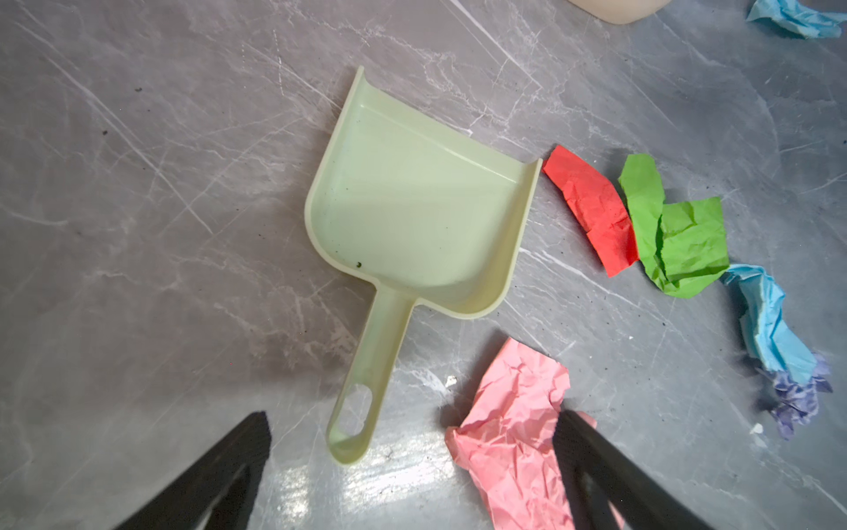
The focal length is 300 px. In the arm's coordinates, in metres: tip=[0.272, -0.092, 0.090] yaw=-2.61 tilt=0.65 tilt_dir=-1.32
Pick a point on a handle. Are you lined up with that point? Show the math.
Handle: at (380, 341)
Spot straight below the gripper: (388, 390)
Gap right in the image ~ -0.003 m
Gap up in the image ~ 0.020 m
Image right, in the arm's axes = (cos(yaw), sin(yaw)) = (cos(-2.61), sin(-2.61)) = (-0.862, -0.507)
Image up, in the arm's axes = (-sin(yaw), cos(yaw)) = (0.507, -0.862)
Move = gap right * image right + gap up * image up = -0.003 * (-0.862, -0.507) + 0.020 * (0.507, -0.862) = (0.013, -0.016) m
Goal = tip + move = (0.272, -0.092) + (0.013, -0.016) = (0.285, -0.108) m
Distance to move = sqrt(0.013**2 + (-0.016)**2) = 0.021 m
Lined up (within 0.02 m)? 0.021 >= 0.02, so no
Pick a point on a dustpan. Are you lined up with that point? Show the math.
Dustpan: at (419, 201)
Spot straight below the gripper: (388, 390)
Gap right in the image ~ 0.023 m
Gap up in the image ~ 0.099 m
Image right, in the arm's axes = (cos(yaw), sin(yaw)) = (cos(-2.61), sin(-2.61)) = (-0.862, -0.507)
Image up, in the arm's axes = (-sin(yaw), cos(yaw)) = (0.507, -0.862)
Move = gap right * image right + gap up * image up = 0.023 * (-0.862, -0.507) + 0.099 * (0.507, -0.862) = (0.030, -0.097) m
Goal = tip + move = (0.272, -0.092) + (0.030, -0.097) = (0.302, -0.189) m
Distance to move = sqrt(0.030**2 + (-0.097)**2) = 0.102 m
Lined up (within 0.02 m)? 0.102 >= 0.02, so no
